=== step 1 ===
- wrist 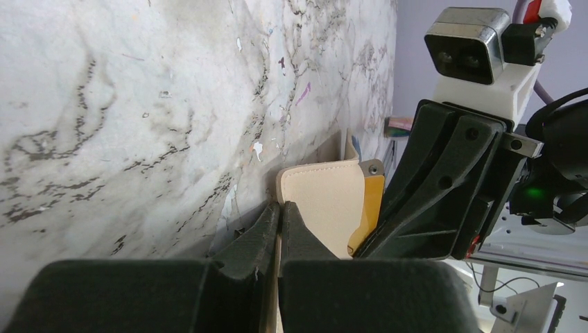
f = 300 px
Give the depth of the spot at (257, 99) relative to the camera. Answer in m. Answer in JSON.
{"value_m": 0.130}
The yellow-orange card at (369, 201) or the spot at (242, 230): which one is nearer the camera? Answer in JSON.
{"value": "spot at (242, 230)"}
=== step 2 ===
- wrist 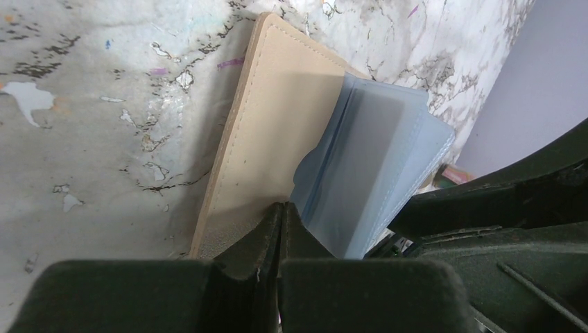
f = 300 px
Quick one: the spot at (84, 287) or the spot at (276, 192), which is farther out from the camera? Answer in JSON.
{"value": "spot at (276, 192)"}
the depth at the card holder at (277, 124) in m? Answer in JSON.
{"value_m": 0.118}
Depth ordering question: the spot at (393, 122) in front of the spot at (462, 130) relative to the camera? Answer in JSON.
{"value": true}
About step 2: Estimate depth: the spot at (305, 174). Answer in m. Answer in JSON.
{"value_m": 0.147}
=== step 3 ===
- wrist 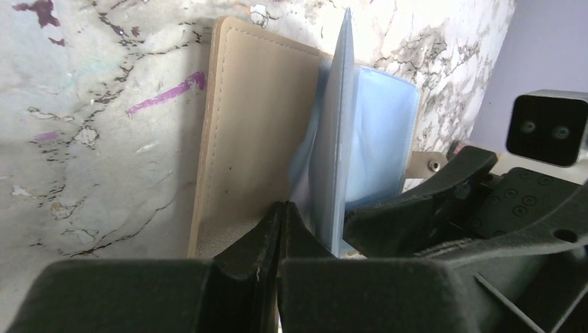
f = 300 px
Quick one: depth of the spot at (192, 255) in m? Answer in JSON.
{"value_m": 0.116}
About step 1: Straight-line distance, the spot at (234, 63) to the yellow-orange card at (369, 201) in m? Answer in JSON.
{"value_m": 0.110}
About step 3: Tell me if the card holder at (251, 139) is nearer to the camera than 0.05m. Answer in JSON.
{"value": false}
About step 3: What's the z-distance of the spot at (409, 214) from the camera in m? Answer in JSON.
{"value_m": 0.160}
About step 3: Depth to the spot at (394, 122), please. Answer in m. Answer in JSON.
{"value_m": 0.180}
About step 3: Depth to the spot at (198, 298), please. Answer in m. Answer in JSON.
{"value_m": 0.031}
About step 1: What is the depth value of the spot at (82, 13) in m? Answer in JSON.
{"value_m": 0.061}
